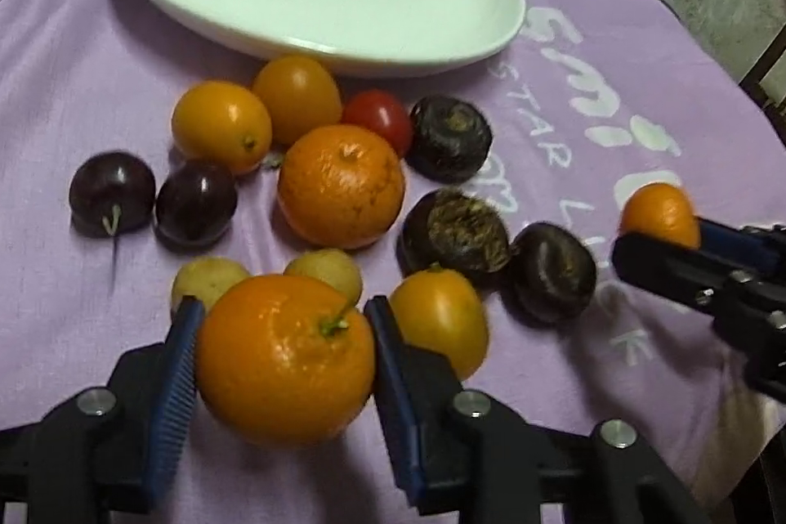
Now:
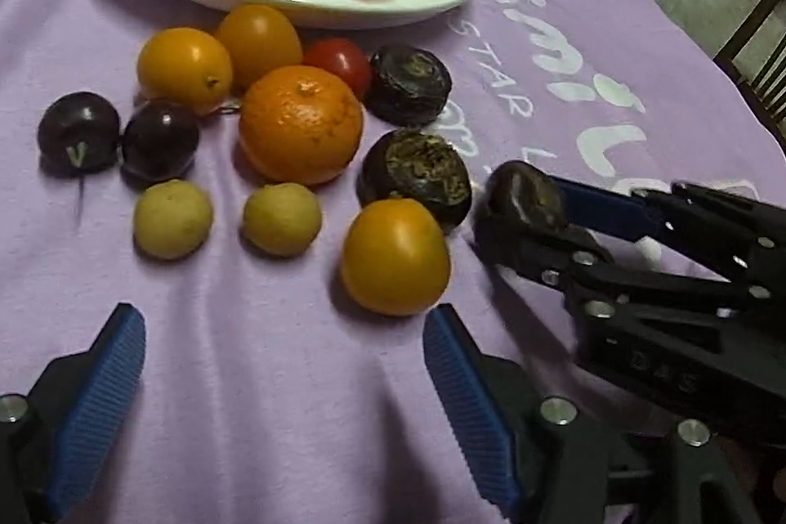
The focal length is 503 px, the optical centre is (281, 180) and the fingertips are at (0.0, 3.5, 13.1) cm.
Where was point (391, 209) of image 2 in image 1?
[432, 281]
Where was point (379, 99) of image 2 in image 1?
[419, 154]
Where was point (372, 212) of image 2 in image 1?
[413, 284]
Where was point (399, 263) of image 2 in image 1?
[439, 337]
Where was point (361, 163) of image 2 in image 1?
[402, 225]
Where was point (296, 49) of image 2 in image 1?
[336, 103]
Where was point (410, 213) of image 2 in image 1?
[451, 285]
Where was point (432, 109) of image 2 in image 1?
[473, 165]
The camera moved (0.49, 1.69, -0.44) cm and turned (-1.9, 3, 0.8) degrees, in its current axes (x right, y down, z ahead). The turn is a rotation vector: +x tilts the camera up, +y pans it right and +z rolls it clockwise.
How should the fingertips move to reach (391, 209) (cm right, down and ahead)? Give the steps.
Same point in image 1: (432, 281)
Lens distortion: too large to triangulate
Estimated depth: about 15.0 cm
Right of the camera = (x - centre x) * depth / focal length = (391 - 281) * 15.0 / 503 = 3.3 cm
Down from the camera = (y - centre y) * depth / focal length = (209 - 180) * 15.0 / 503 = 0.9 cm
From the fingertips = (right, down, depth) - fingertips = (3.3, 0.9, 15.0) - (0.0, 3.5, 13.1) = (3.3, -2.6, 1.9) cm
Between the fingers? no
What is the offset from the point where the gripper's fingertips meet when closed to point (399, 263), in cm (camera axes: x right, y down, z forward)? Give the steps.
Same point in image 1: (439, 337)
Lens distortion: too large to triangulate
Estimated depth: about 14.0 cm
Right of the camera = (x - centre x) * depth / focal length = (399 - 281) * 14.0 / 503 = 3.3 cm
Down from the camera = (y - centre y) * depth / focal length = (263 - 180) * 14.0 / 503 = 2.3 cm
From the fingertips = (right, down, depth) - fingertips = (3.3, 2.3, 14.0) - (0.0, 3.5, 13.1) = (3.3, -1.2, 0.9) cm
Between the fingers? maybe
